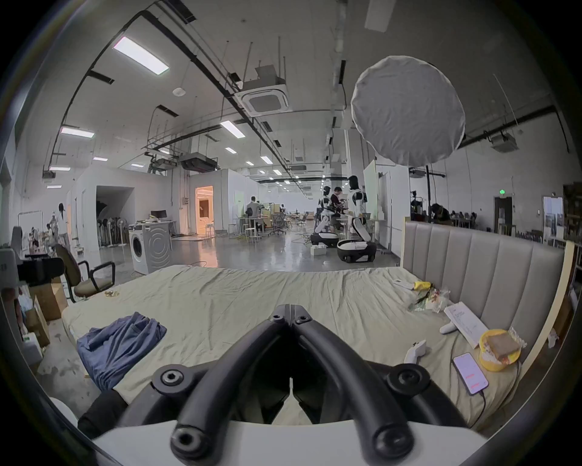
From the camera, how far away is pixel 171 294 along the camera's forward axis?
2.486ft

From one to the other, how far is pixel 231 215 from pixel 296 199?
2.865 metres

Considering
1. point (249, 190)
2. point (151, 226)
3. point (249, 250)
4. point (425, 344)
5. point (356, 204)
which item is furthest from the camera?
point (249, 190)

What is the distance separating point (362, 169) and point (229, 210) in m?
5.480

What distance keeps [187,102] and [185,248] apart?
5.134 m

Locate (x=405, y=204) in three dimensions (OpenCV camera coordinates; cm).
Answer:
(194.4, -48.8, 250.0)

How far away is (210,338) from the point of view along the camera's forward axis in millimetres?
478

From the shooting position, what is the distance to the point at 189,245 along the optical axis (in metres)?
4.977

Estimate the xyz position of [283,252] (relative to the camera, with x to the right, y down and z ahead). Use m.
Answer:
(-0.183, 0.470, 4.101)

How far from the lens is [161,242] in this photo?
2.319 metres

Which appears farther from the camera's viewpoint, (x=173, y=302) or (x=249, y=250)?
(x=249, y=250)

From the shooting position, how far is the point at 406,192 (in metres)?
2.379

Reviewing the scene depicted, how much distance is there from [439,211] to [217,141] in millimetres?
8790

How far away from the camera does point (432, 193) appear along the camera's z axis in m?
4.328

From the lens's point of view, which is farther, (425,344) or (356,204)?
(356,204)

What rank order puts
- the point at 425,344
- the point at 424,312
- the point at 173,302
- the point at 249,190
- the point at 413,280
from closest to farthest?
1. the point at 425,344
2. the point at 424,312
3. the point at 173,302
4. the point at 413,280
5. the point at 249,190

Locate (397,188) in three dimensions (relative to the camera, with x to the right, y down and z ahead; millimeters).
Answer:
(2002, -841, 2777)

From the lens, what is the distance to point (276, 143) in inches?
296.61

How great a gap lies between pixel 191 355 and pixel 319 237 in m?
3.882

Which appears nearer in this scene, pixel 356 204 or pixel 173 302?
pixel 173 302

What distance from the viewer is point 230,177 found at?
22.997 ft

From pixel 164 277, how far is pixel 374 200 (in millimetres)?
4129

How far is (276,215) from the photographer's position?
6.806 meters
